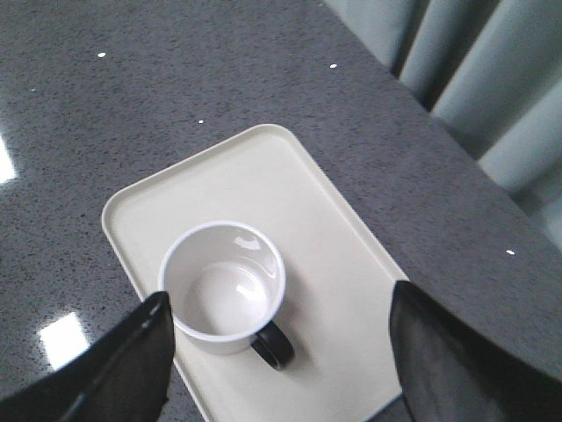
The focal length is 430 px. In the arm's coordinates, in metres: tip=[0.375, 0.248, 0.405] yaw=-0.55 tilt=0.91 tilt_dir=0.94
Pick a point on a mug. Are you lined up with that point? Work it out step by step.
Mug: at (221, 274)
Spot straight below the gripper: (258, 419)
Gap right in the image ≈ -0.037 m
Gap up in the image ≈ 0.122 m
Image right, in the arm's axes = (cos(yaw), sin(yaw)) = (cos(-0.55), sin(-0.55)) = (0.853, -0.523)
Image up, in the arm's axes = (-sin(yaw), cos(yaw)) = (0.523, 0.853)
Move = gap right * image right + gap up * image up = -0.037 * (0.853, -0.523) + 0.122 * (0.523, 0.853) = (0.032, 0.123) m
New position = tip + move = (0.375, 0.248) + (0.032, 0.123) = (0.407, 0.371) m
Length of the move = sqrt(0.032^2 + 0.123^2) = 0.127 m
Lined up (within 0.02 m)? 0.127 >= 0.02, so no
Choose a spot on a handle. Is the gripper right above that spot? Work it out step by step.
Handle: at (272, 345)
Spot straight below the gripper: (258, 419)
Gap right in the image ≈ 0.008 m
Gap up in the image ≈ 0.041 m
Image right, in the arm's axes = (cos(yaw), sin(yaw)) = (cos(-0.55), sin(-0.55)) = (0.853, -0.523)
Image up, in the arm's axes = (-sin(yaw), cos(yaw)) = (0.523, 0.853)
Move = gap right * image right + gap up * image up = 0.008 * (0.853, -0.523) + 0.041 * (0.523, 0.853) = (0.028, 0.031) m
New position = tip + move = (0.375, 0.248) + (0.028, 0.031) = (0.403, 0.279) m
Length of the move = sqrt(0.028^2 + 0.031^2) = 0.042 m
Lined up (within 0.02 m)? 0.042 >= 0.02, so no
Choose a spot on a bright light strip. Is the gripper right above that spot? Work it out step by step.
Bright light strip: at (63, 338)
Spot straight below the gripper: (258, 419)
Gap right in the image ≈ -0.169 m
Gap up in the image ≈ 0.064 m
Image right, in the arm's axes = (cos(yaw), sin(yaw)) = (cos(-0.55), sin(-0.55)) = (0.853, -0.523)
Image up, in the arm's axes = (-sin(yaw), cos(yaw)) = (0.523, 0.853)
Move = gap right * image right + gap up * image up = -0.169 * (0.853, -0.523) + 0.064 * (0.523, 0.853) = (-0.111, 0.143) m
New position = tip + move = (0.375, 0.248) + (-0.111, 0.143) = (0.264, 0.391) m
Length of the move = sqrt((-0.111)^2 + 0.143^2) = 0.181 m
Lined up (within 0.02 m)? 0.181 >= 0.02, so no
